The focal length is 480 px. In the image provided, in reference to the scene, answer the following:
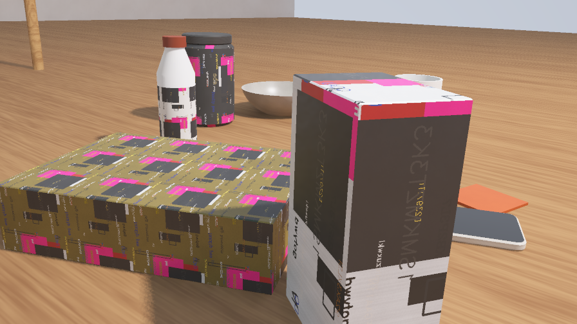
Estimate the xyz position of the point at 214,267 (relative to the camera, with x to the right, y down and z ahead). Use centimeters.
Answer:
(-5.4, 7.8, 35.7)

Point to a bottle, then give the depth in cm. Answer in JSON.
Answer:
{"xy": [176, 90], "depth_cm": 62.4}

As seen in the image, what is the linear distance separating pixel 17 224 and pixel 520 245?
1.392ft

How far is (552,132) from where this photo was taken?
0.834 metres

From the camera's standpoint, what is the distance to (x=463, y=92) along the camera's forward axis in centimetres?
118.7

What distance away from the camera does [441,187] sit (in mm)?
250

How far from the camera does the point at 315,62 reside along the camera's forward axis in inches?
66.14

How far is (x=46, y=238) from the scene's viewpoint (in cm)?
38.9

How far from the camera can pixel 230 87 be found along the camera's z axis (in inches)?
31.54

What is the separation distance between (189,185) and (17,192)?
0.438ft

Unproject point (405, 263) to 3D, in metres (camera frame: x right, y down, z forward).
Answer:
(0.062, 0.054, 0.258)

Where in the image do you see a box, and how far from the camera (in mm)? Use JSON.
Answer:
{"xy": [372, 197], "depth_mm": 238}

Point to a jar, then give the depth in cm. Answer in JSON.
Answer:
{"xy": [212, 76], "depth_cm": 77.3}

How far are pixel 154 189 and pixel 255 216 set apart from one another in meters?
0.095

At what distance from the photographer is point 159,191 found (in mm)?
382

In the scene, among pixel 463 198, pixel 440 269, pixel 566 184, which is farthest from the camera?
pixel 566 184

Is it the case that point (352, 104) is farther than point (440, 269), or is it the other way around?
point (440, 269)

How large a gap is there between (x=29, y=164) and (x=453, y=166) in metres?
0.543

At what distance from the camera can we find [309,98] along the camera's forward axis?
27.7 centimetres

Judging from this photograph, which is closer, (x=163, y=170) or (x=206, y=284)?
(x=206, y=284)

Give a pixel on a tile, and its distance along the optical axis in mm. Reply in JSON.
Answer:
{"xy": [488, 199], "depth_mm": 530}
